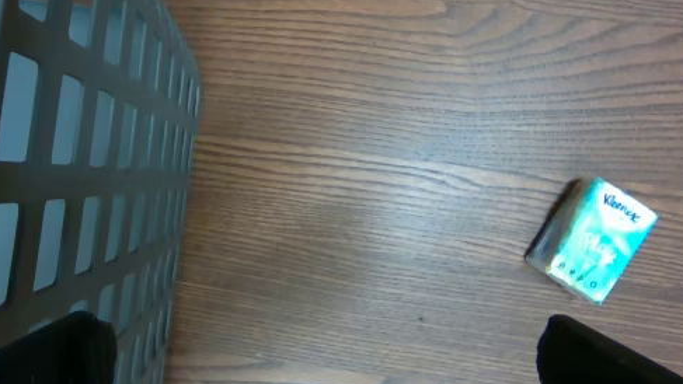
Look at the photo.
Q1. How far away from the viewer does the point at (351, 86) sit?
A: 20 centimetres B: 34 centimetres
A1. B

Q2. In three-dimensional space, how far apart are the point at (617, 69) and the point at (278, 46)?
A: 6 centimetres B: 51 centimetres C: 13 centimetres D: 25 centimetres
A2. D

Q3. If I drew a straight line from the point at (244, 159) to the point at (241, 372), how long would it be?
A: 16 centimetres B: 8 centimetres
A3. A

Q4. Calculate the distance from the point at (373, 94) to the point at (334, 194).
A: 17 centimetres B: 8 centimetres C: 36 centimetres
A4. B

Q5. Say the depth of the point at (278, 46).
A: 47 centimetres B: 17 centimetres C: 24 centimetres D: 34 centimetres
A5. D

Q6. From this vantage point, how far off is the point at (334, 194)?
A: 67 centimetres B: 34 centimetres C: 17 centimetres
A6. B

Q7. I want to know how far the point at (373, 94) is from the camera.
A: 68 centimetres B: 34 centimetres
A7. B

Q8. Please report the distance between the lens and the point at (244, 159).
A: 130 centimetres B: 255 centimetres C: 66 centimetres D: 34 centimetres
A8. D

